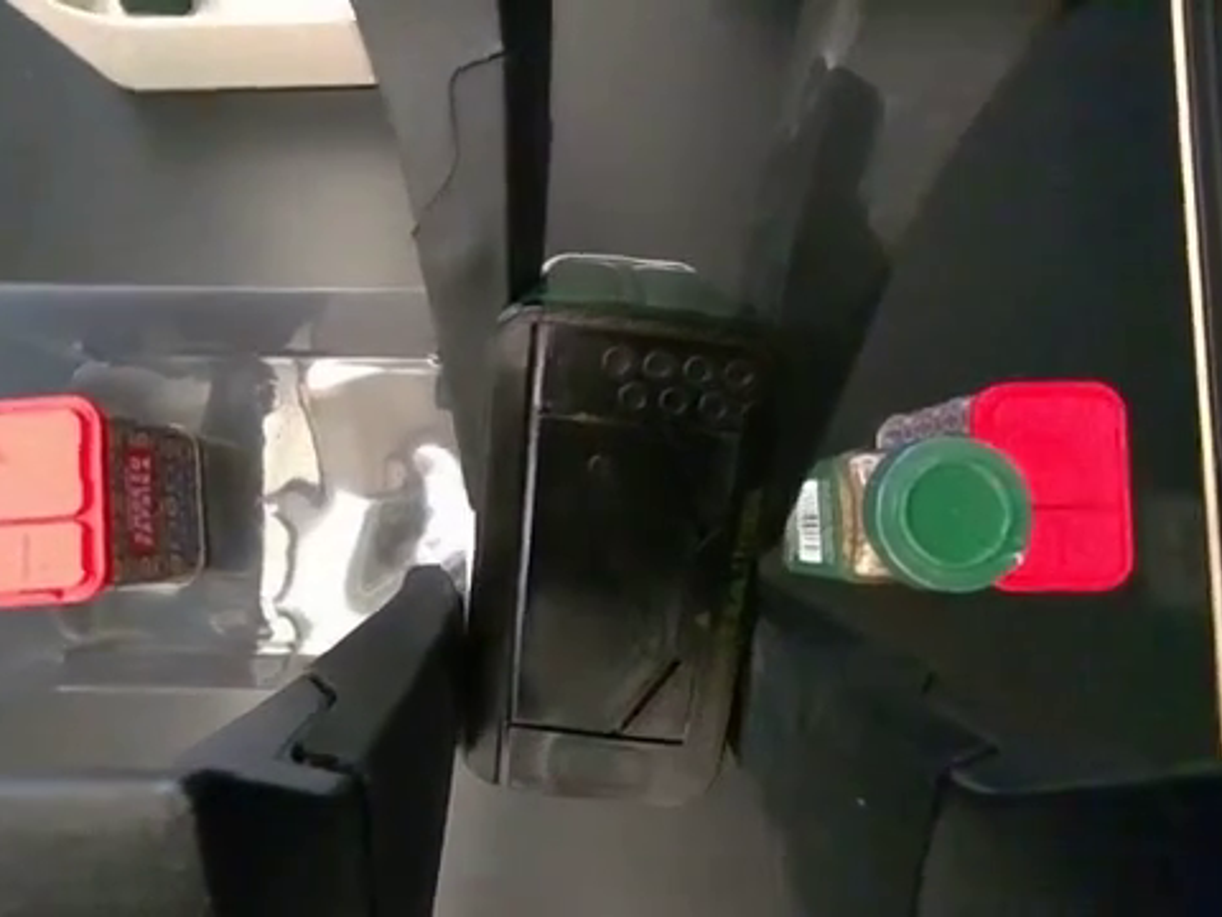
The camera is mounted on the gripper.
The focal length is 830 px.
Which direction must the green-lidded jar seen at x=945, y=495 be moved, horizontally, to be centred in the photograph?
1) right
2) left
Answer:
2
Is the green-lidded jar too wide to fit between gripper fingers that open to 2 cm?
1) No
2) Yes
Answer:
2
